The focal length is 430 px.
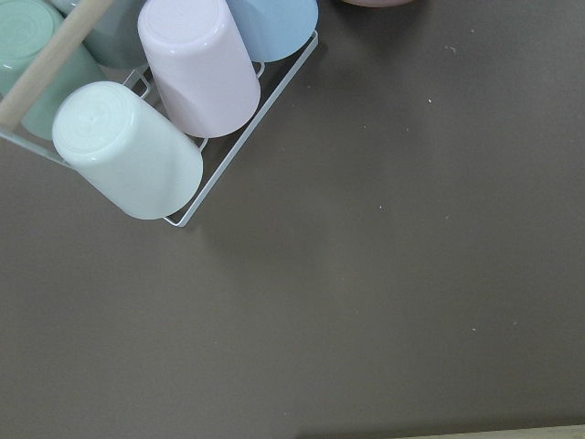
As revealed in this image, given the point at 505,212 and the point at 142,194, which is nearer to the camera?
the point at 142,194

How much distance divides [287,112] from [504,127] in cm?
20.2

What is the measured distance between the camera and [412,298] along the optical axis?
0.381 m

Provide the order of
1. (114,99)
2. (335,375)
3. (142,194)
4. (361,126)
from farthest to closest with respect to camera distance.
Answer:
(361,126)
(335,375)
(142,194)
(114,99)

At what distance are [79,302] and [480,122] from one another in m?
0.414

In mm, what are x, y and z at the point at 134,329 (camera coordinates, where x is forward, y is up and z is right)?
(400, -101, -149)

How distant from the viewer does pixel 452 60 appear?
40.3 centimetres

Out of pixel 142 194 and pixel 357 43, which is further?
pixel 357 43

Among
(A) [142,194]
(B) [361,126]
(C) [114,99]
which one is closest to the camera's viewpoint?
(C) [114,99]

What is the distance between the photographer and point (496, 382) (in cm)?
36.6

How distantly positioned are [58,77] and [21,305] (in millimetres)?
239

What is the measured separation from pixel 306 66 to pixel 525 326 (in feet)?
1.021

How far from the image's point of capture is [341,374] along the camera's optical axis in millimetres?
378

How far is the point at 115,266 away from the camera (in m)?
0.409

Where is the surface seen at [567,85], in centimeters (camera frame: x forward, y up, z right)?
(39.0, 12.6, 25.3)

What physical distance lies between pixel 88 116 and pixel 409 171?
270mm

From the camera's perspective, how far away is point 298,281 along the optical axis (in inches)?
15.42

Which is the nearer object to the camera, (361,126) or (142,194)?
(142,194)

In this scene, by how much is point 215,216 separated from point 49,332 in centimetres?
19.4

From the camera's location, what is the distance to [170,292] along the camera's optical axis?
1.316ft

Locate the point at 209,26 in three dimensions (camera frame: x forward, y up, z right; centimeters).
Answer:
(25.7, 11.8, -5.0)

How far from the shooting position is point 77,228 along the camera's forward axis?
1.366 feet

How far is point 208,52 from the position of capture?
262 mm
